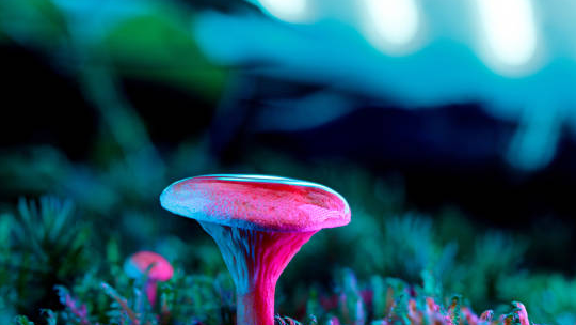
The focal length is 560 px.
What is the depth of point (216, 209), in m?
0.109
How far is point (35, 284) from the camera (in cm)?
16.8
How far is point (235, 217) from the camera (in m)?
0.107
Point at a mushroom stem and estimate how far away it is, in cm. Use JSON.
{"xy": [254, 292], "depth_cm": 12.8}
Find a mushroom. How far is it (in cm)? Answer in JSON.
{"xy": [256, 245], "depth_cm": 12.1}
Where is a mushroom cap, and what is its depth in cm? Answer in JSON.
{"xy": [256, 202], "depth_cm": 10.9}
